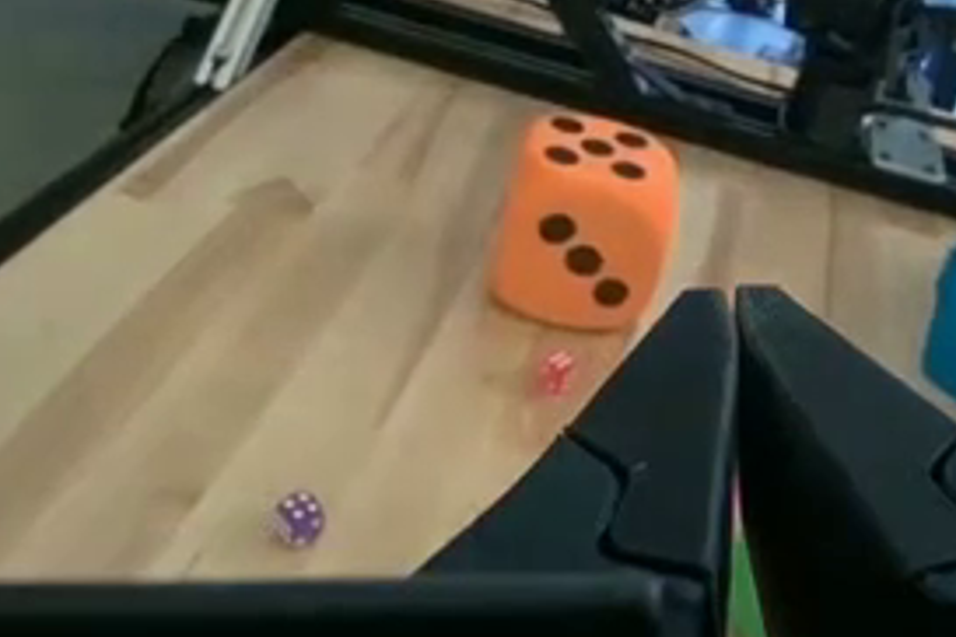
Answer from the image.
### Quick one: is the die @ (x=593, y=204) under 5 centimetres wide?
No.

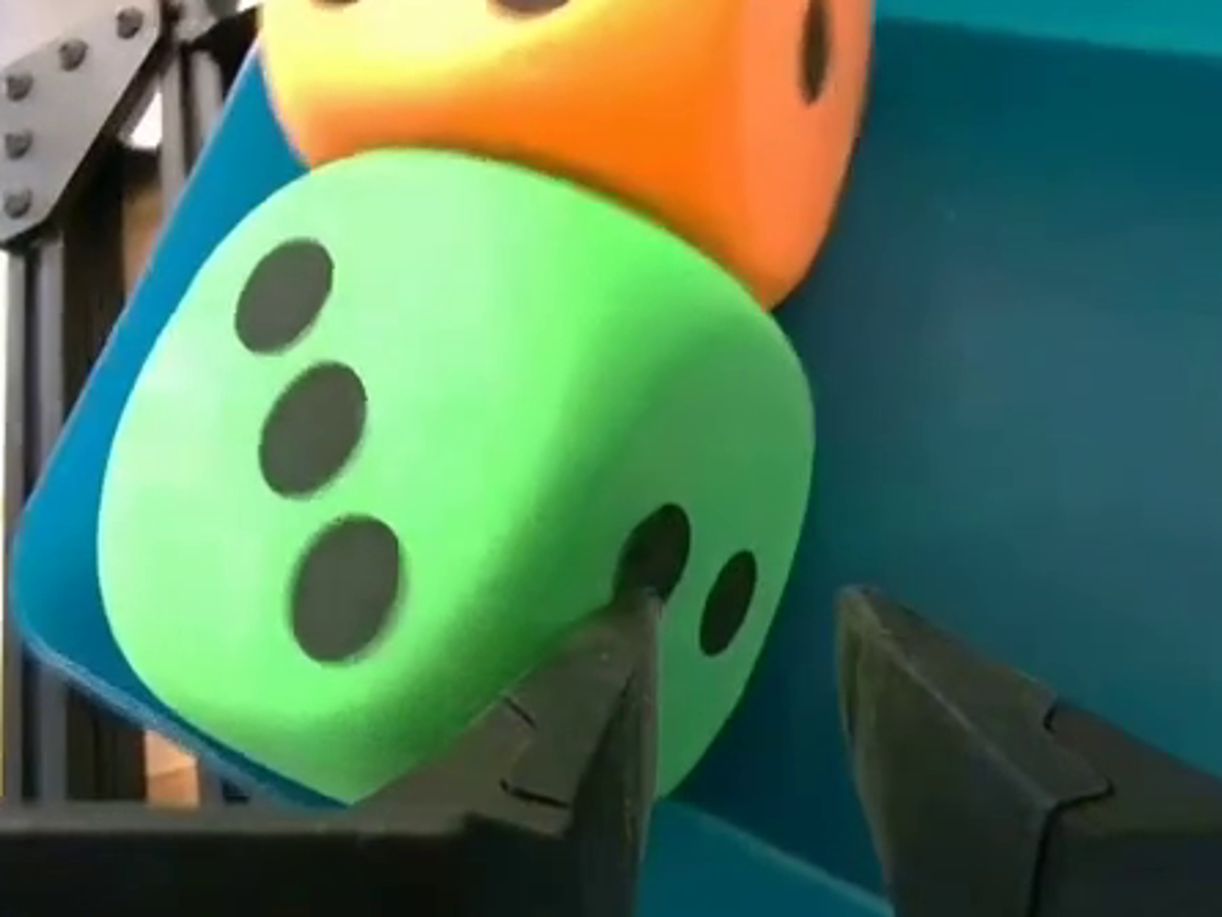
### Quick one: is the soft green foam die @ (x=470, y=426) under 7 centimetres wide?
No.

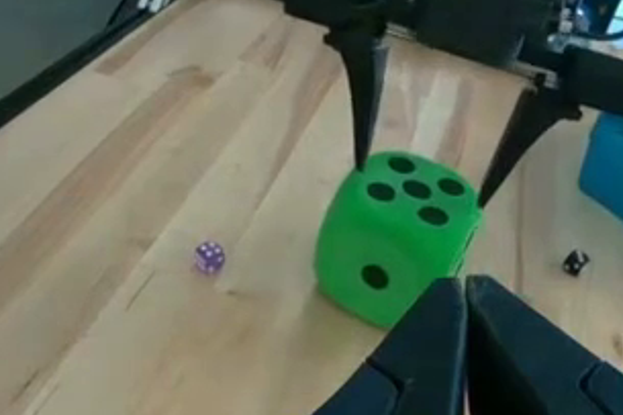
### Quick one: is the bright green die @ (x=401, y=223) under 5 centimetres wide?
No.

